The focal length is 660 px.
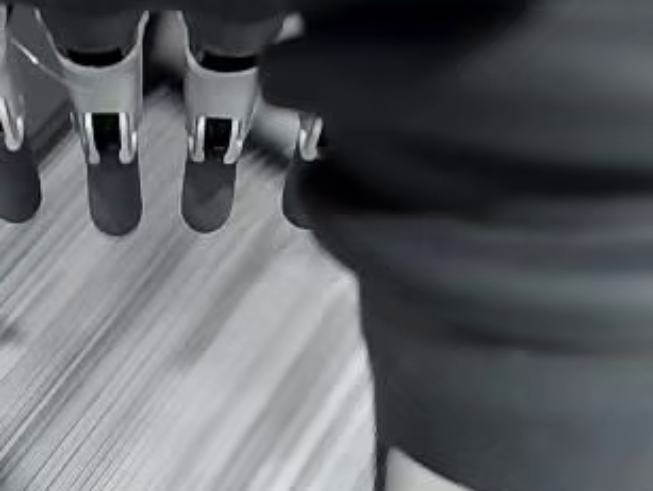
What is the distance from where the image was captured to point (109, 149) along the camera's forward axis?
0.522 ft

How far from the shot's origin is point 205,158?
167 millimetres

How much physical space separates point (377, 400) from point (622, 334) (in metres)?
0.035

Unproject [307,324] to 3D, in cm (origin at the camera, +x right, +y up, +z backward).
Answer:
(-2.2, -8.6, -72.5)

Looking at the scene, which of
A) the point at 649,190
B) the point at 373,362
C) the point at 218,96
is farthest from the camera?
the point at 218,96

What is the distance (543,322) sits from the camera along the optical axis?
75 millimetres

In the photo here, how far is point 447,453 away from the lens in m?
0.091

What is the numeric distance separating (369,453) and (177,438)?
20.1 cm

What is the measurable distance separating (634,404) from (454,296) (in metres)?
0.023

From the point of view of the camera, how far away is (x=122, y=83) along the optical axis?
143 millimetres

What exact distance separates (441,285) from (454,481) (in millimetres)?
33

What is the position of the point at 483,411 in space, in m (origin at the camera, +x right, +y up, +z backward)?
(0.019, -0.021, -0.084)

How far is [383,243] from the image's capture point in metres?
0.077

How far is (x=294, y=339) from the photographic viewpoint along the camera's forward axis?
71.2 cm

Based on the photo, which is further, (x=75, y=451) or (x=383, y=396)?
(x=75, y=451)

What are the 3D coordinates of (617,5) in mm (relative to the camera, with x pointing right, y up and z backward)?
(21, 17, -58)

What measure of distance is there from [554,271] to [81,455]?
58.8 centimetres

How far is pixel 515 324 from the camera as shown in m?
0.076

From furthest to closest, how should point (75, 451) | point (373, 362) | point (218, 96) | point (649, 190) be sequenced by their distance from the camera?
point (75, 451) > point (218, 96) > point (373, 362) > point (649, 190)

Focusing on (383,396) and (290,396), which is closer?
(383,396)

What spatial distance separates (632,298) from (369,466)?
0.641 m

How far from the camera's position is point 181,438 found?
0.614 meters

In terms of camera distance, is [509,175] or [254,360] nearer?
[509,175]
